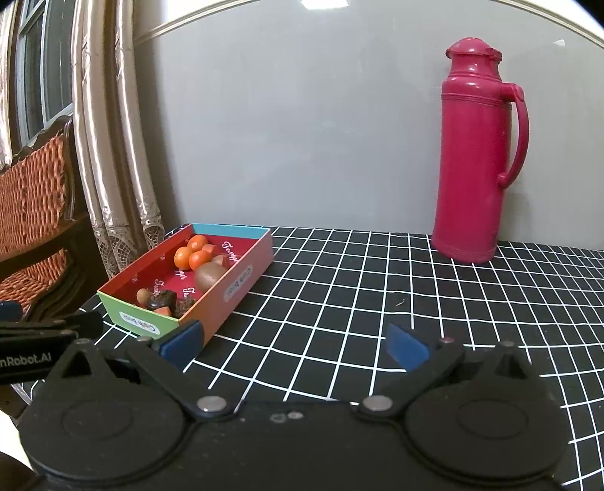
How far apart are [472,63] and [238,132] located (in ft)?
1.628

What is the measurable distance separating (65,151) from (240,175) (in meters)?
0.581

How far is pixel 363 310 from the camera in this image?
0.349 meters

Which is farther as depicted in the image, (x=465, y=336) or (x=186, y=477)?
(x=465, y=336)

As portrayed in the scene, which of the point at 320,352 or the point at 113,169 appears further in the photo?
the point at 113,169

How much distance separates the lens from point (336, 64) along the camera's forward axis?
453 mm

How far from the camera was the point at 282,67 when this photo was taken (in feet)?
1.591

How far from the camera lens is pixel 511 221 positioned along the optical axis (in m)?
0.468

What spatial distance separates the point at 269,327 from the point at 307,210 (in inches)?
13.52

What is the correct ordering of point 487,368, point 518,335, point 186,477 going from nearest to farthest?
1. point 186,477
2. point 487,368
3. point 518,335

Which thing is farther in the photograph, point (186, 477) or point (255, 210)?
point (255, 210)

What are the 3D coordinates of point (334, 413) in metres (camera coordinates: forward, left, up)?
(0.054, -0.009, -0.034)

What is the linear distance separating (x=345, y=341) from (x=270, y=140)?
44.8 cm

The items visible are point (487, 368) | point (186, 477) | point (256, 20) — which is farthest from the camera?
point (256, 20)

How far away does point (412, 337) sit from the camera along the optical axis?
0.097 meters

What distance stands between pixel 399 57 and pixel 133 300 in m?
0.631

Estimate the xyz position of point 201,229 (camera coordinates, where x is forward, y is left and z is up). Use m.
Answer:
(0.501, 0.175, 0.049)

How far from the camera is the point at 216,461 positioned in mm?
39

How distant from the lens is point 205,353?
29.8 centimetres

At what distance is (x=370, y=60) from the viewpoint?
0.429 metres

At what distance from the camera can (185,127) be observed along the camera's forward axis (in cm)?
61.3

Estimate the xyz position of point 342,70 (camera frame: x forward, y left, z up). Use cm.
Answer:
(45.6, -9.2, 36.2)

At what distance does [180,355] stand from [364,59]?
56.2 centimetres
